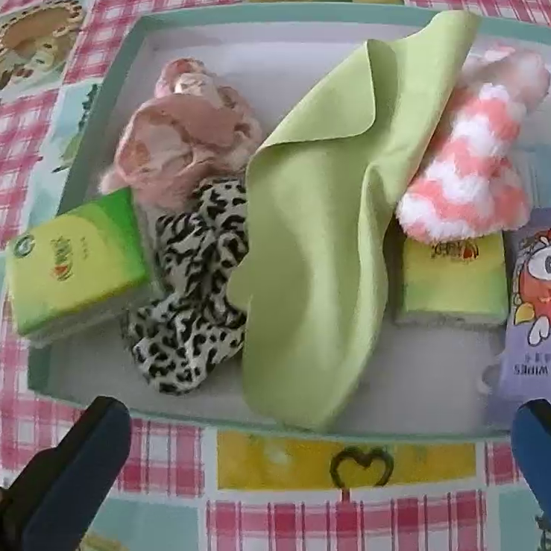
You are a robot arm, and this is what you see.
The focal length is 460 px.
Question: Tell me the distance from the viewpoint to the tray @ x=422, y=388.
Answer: That's 7.4 in.

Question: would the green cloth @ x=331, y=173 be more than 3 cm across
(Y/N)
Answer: Y

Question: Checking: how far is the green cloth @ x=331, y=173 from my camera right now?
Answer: Its depth is about 7.0 in.

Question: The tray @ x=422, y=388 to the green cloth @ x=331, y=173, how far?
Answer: I get 3.8 in.

